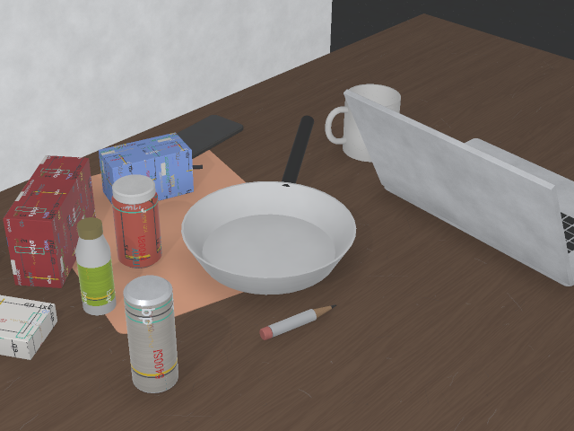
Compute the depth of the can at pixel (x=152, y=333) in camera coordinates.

approx. 98 cm

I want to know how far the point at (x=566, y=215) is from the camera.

approx. 134 cm

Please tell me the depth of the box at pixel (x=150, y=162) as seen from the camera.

approx. 134 cm

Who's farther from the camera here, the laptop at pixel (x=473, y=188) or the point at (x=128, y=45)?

the point at (x=128, y=45)

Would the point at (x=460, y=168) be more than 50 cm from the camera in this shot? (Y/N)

Y

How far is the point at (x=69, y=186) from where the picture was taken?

approx. 121 cm

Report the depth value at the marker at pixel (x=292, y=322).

approx. 112 cm

